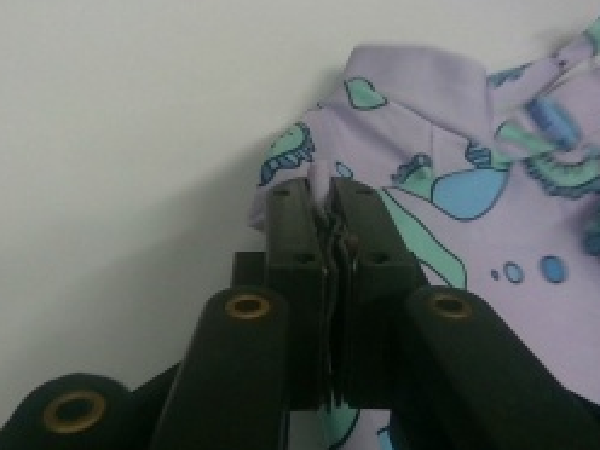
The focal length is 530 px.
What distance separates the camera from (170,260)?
0.464 feet

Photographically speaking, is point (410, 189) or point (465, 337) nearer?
point (465, 337)

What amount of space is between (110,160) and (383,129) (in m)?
0.083

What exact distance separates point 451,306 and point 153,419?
42 millimetres

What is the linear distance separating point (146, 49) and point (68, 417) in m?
0.144

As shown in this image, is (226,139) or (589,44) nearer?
(226,139)

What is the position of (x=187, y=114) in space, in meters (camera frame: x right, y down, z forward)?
(-0.036, -0.035, 0.166)

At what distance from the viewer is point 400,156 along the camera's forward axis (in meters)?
0.163

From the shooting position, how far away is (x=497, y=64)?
0.214 metres

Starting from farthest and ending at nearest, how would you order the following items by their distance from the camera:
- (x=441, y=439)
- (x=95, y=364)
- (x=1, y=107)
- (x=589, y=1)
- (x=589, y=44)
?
1. (x=589, y=1)
2. (x=589, y=44)
3. (x=1, y=107)
4. (x=95, y=364)
5. (x=441, y=439)

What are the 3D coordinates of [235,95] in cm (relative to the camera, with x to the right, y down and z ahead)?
(-2.2, -4.4, 17.4)

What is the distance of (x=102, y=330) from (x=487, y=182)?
0.400 feet

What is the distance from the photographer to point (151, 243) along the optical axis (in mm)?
142

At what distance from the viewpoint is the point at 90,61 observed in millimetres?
167

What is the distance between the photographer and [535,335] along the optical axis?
0.143 m

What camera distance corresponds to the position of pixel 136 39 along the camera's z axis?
6.92 inches

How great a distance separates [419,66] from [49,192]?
0.405ft

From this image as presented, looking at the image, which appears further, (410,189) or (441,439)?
(410,189)

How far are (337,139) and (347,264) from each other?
0.259 feet

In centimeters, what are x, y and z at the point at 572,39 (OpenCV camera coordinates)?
(11.9, -8.1, 23.4)

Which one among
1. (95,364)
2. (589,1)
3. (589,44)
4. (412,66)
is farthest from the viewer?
(589,1)

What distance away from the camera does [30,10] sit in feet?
0.562

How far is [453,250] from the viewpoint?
14.9 centimetres
